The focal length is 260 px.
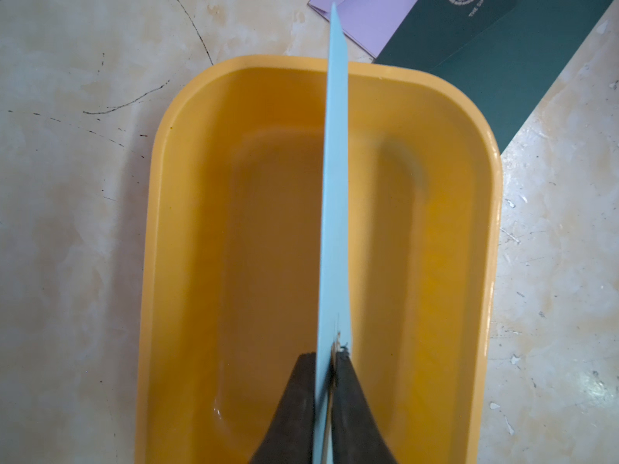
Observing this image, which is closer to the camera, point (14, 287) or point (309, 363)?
point (309, 363)

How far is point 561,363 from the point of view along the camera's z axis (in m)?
0.190

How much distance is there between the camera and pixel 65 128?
187mm

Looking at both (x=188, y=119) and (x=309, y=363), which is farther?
(x=188, y=119)

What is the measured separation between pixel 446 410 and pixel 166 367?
0.149 metres

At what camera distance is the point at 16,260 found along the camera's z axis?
193mm

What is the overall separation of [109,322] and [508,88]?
1.077 ft

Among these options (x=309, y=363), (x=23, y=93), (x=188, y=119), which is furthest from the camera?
(x=23, y=93)

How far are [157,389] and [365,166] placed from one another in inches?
6.67

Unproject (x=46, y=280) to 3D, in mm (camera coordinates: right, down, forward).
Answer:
(-187, 32, 193)

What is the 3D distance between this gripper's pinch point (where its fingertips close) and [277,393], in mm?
116

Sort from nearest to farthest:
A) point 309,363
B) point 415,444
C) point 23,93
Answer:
point 309,363
point 415,444
point 23,93

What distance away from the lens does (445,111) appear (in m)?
0.123

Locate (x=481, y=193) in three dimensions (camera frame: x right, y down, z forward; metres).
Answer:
(0.086, -0.018, 0.125)

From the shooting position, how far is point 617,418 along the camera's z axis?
0.630 ft

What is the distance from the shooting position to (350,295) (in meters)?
0.187

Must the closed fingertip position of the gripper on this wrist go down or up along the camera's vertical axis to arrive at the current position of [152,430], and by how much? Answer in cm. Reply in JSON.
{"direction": "down", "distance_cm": 4.2}

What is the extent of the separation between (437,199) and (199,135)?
0.475 ft

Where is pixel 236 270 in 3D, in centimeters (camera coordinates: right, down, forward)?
(-5.1, 2.5, 18.7)

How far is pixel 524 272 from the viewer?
0.187m

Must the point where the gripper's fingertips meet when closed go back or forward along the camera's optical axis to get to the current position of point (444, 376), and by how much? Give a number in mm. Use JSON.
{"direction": "forward", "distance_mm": 49}

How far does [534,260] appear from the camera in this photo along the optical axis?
18.6 centimetres

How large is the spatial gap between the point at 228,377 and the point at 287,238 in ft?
0.337

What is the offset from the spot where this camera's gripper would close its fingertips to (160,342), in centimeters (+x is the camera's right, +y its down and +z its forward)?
(-7.6, 0.3, 3.3)

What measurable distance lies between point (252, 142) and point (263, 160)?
0.043ft

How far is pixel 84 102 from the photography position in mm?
186
